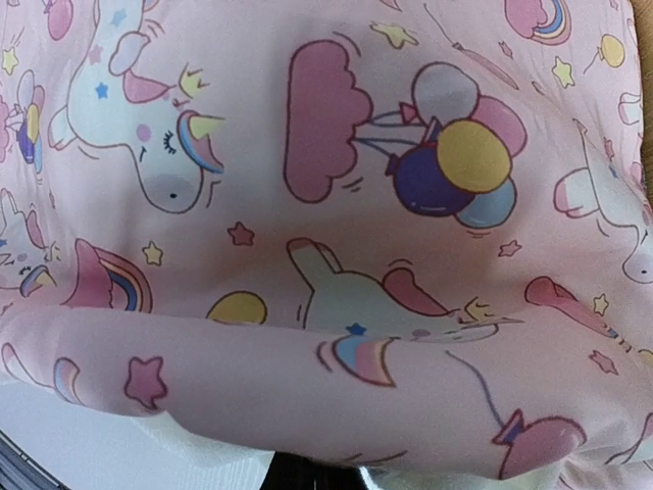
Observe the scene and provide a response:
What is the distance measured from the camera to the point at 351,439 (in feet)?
0.205

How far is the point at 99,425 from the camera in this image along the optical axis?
215 millimetres

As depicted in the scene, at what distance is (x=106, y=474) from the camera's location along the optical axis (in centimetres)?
21.1

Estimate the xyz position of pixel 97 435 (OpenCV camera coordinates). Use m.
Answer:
(-0.178, 0.152, 0.215)

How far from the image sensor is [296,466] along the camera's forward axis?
0.213ft

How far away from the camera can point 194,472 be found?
0.201 m

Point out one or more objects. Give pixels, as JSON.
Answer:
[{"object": "quilt", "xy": [337, 255]}]

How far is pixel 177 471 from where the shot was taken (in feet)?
0.664

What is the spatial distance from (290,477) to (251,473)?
0.172 meters

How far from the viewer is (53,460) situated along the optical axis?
0.220m

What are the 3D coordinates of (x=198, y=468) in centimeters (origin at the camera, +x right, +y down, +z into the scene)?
(-8.4, 15.4, 20.1)

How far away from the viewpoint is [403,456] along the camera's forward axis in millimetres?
61
